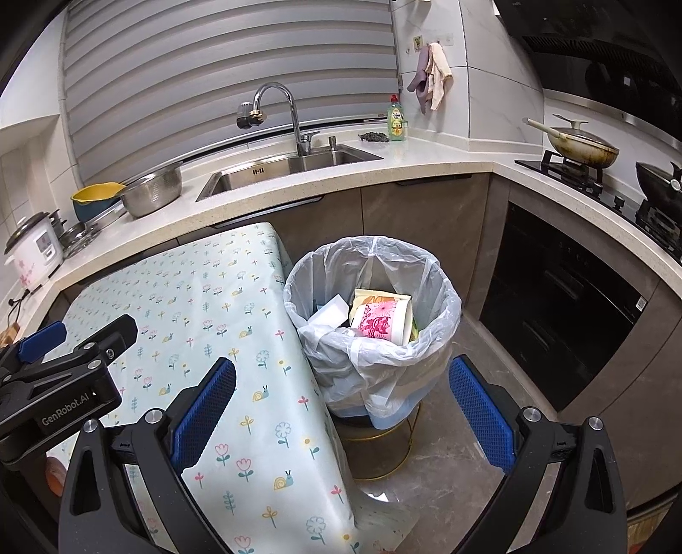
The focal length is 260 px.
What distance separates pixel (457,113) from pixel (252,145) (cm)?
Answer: 87.1
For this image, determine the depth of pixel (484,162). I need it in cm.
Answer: 72.3
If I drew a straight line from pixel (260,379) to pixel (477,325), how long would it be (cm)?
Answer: 113.6
